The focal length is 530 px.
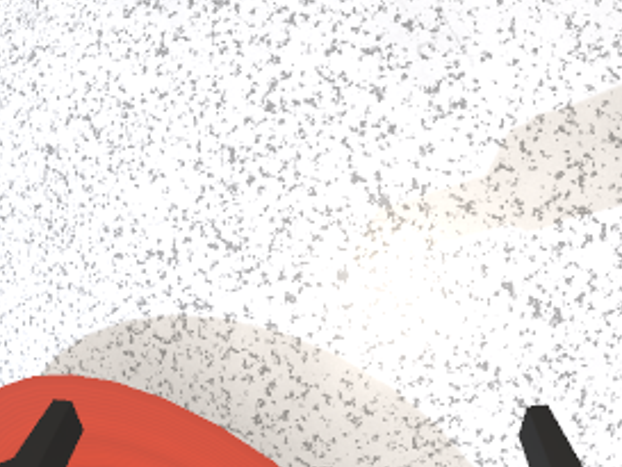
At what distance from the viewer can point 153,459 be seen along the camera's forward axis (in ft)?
0.467

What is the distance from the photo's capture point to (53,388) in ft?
0.468

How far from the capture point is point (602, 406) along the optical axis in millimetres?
122

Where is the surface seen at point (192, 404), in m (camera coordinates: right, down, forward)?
(-0.036, 0.051, 0.150)

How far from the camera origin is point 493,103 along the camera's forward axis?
12.8 centimetres

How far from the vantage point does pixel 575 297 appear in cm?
12.4

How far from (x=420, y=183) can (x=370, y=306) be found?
3.4cm

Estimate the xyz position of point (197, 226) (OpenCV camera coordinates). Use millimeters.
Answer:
(-32, -2, 148)

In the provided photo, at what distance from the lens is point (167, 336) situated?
5.97 inches

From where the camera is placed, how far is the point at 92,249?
158 mm

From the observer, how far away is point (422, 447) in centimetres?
13.4

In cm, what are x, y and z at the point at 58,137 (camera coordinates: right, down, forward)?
(-8.4, -3.1, 16.0)

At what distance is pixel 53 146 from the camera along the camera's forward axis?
16.1cm
